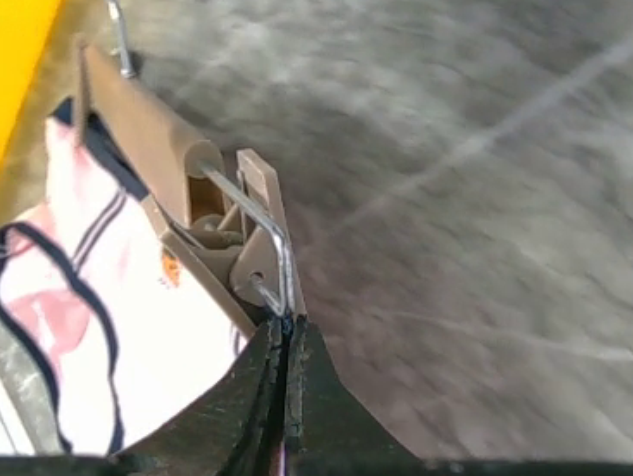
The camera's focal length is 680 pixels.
Of the spot at (573, 418) and the spot at (199, 466), the one sitting further away is the spot at (573, 418).
The spot at (16, 144) is farther from the camera than the spot at (359, 145) by 0.157 m.
Of the spot at (97, 23) and the spot at (475, 314), nearest the camera position is the spot at (475, 314).
The z-distance from the camera to the spot at (401, 245) is 0.249 m.
The 3D distance between the spot at (359, 145) and the spot at (475, 314) comes to 0.080 m.
